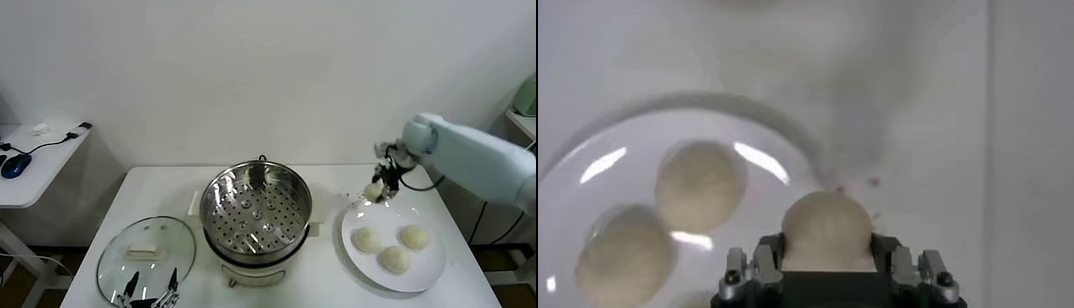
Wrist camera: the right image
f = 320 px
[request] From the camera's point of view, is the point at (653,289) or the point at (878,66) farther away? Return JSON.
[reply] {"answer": "point at (878,66)"}
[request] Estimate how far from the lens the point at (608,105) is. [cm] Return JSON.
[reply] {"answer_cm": 37.3}
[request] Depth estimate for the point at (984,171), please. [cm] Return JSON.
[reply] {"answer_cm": 39.8}
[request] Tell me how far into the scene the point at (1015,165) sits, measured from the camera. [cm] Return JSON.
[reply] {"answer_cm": 36.2}
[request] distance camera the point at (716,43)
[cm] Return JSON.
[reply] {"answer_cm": 40.4}
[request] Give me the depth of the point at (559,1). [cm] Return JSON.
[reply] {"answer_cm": 37.1}
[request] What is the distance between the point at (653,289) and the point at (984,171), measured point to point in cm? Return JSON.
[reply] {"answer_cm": 42.4}
